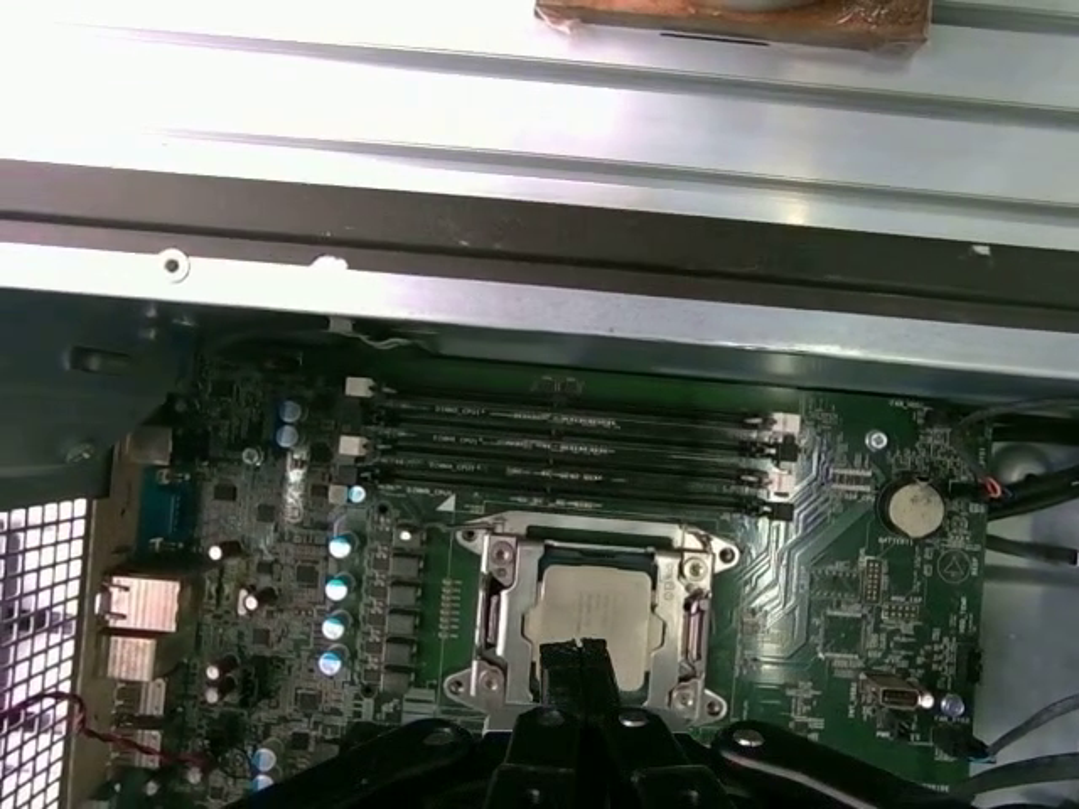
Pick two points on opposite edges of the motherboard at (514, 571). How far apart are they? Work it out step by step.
Physical size ~ 30.2 cm
Endpoints: (115, 579), (981, 563)
Size in pixels = sqrt((981 - 115)**2 + (579 - 563)**2) = 866 px
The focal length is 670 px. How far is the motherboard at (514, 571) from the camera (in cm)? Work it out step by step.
Depth = focal length * physical size / size in pixels = 670 * 30.2 / 866 = 23.4 cm
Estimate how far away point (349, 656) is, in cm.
24.2
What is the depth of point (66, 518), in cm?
19.8
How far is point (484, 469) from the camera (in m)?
0.24
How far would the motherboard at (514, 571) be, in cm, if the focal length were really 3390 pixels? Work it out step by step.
Depth = focal length * physical size / size in pixels = 3390 * 30.2 / 866 = 118.2 cm
